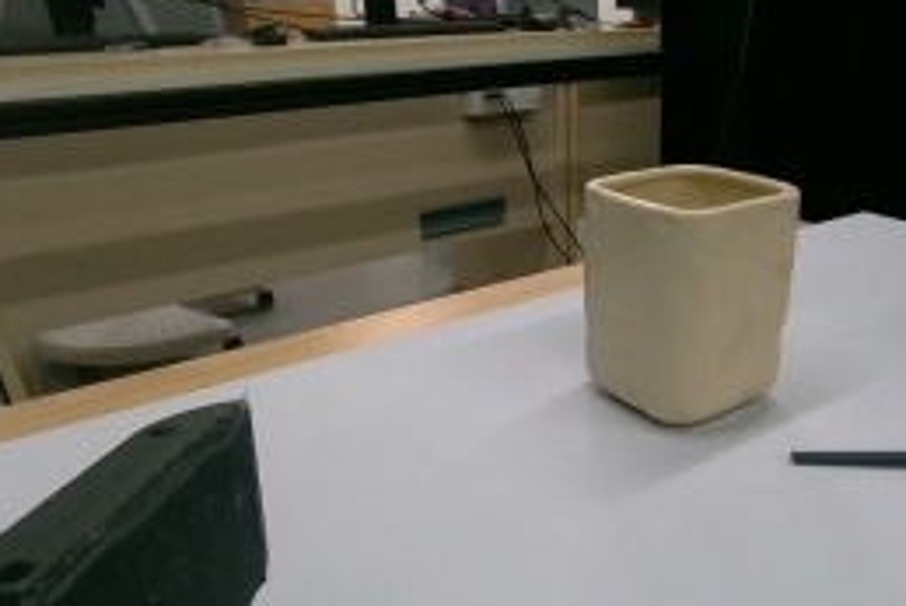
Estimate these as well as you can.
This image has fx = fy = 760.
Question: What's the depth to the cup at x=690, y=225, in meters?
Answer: about 0.316 m

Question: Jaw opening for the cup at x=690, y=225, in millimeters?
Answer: about 96 mm

